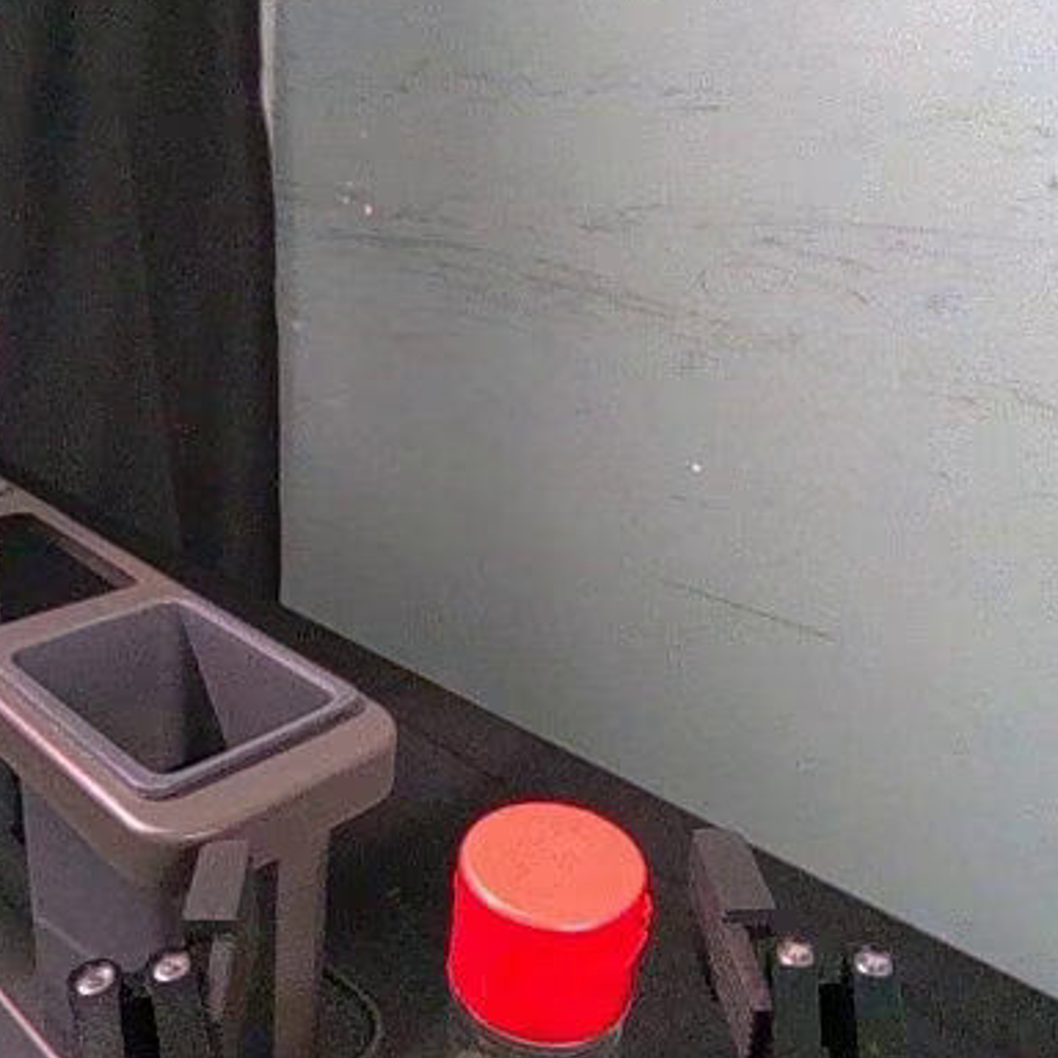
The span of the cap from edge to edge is three centimetres.
